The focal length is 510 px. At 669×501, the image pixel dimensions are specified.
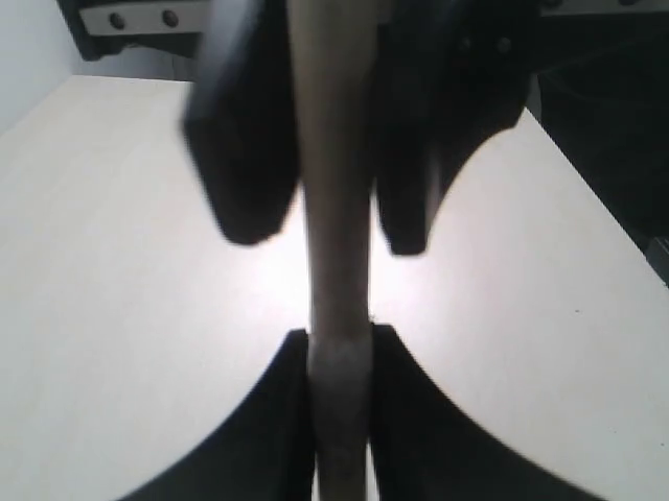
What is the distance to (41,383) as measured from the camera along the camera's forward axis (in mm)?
339

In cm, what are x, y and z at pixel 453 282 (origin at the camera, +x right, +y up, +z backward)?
(10.5, -4.8, -45.0)

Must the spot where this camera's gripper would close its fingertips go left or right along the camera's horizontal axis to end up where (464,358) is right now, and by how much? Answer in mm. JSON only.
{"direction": "right", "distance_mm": 96}

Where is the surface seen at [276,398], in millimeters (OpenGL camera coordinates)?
(-9, -28, -85)

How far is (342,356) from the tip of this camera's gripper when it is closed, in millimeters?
33

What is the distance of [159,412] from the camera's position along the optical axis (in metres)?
0.328

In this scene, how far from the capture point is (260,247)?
46.9 centimetres

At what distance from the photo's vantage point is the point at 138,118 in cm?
66.8

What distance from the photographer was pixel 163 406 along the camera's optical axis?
0.331m

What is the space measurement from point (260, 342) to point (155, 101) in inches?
18.30

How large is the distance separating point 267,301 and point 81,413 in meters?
0.149

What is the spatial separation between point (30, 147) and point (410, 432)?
24.85 inches

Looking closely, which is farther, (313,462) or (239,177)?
(313,462)

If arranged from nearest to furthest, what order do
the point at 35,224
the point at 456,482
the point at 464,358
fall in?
the point at 456,482
the point at 464,358
the point at 35,224

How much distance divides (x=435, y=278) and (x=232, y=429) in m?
0.391

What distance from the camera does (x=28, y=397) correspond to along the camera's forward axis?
33.0 centimetres

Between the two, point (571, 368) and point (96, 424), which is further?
point (571, 368)

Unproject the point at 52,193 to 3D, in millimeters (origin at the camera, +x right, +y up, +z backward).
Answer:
(-278, 34, -516)

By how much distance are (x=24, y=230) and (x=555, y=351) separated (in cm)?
46.0

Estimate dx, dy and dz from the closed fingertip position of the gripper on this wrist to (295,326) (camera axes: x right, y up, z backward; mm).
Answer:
(-30, -44, -275)

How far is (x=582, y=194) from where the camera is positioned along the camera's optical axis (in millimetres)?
594

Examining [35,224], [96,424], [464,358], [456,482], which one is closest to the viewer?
[456,482]

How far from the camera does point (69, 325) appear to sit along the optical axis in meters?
0.381

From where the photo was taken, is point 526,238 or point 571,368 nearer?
point 571,368

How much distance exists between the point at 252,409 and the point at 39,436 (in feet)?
0.966

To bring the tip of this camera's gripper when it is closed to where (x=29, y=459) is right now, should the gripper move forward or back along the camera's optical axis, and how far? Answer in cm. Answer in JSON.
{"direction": "forward", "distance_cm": 17.8}

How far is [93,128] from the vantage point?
635 mm
